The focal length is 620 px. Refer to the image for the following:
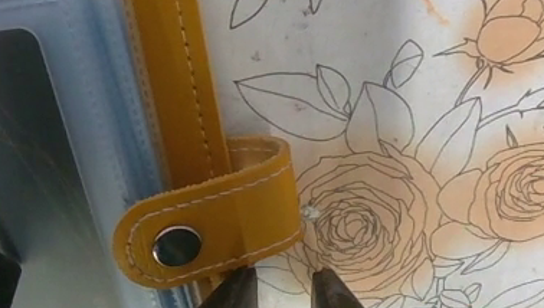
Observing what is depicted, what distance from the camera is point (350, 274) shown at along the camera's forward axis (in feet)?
0.500

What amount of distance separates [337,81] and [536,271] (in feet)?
0.237

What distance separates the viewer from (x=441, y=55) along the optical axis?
133 mm

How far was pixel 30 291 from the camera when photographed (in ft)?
0.443

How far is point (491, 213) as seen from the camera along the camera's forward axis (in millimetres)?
147

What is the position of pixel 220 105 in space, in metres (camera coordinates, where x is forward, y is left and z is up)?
(0.135, 0.011, 0.010)

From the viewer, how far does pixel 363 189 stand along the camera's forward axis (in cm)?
14.4

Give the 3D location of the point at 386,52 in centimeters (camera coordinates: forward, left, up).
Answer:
(13.2, -2.4, 2.1)

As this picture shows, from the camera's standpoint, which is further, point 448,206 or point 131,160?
point 448,206

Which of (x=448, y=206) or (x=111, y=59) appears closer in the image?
(x=111, y=59)

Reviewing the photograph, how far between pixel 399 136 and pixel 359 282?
1.55 inches

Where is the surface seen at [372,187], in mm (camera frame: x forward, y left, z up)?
(144, -23, -8)

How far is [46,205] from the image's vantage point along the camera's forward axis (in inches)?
4.95

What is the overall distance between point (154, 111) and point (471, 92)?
0.068 meters

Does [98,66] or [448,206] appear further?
[448,206]

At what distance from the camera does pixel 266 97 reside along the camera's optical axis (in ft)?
0.442

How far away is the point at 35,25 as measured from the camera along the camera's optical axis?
0.111m

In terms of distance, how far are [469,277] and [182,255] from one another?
0.247 ft

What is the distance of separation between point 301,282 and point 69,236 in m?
0.057

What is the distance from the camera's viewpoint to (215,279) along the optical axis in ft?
0.427

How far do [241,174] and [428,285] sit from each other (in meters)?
0.063
